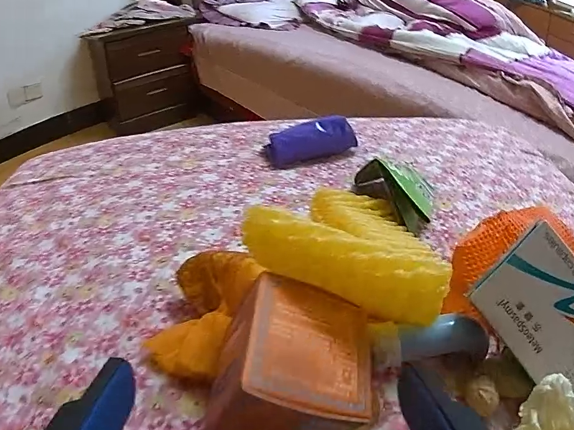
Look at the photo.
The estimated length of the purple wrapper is 7.5 cm.
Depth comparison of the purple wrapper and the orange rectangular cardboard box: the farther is the purple wrapper.
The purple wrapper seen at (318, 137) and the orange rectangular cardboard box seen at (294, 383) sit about 23.2 cm from each other.
